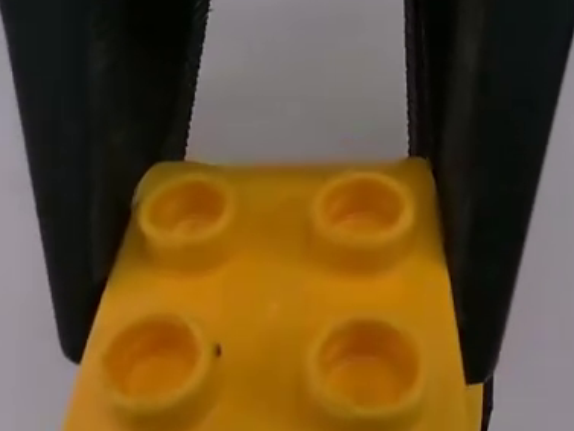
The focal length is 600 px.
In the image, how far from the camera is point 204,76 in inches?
7.24

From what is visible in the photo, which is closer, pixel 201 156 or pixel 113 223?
pixel 113 223

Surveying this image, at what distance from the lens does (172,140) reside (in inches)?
3.29

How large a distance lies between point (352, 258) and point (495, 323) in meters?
0.02

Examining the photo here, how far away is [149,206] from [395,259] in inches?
1.06

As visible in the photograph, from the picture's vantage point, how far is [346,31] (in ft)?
0.65

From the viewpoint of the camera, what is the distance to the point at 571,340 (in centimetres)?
12.0

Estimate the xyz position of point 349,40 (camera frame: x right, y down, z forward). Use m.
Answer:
(0.020, -0.055, 0.194)

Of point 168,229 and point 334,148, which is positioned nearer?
point 168,229

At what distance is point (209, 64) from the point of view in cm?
18.8

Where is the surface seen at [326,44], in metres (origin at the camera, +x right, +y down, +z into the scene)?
(0.012, -0.053, 0.193)

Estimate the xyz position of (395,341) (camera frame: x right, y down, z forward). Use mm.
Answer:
(10, 11, 52)

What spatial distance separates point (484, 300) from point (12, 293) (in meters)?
0.11

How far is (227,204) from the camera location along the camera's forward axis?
2.63 inches

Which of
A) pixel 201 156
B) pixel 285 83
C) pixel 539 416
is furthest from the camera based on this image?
pixel 285 83

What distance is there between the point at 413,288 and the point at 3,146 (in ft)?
0.47

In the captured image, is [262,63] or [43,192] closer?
[43,192]

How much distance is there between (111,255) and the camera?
2.58 inches

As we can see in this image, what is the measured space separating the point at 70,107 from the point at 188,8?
0.04 metres

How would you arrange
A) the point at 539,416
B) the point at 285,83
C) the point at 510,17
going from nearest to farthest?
the point at 510,17, the point at 539,416, the point at 285,83

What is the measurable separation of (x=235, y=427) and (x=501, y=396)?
0.08 meters

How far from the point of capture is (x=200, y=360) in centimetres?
5.2

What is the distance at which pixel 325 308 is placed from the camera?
5.7cm
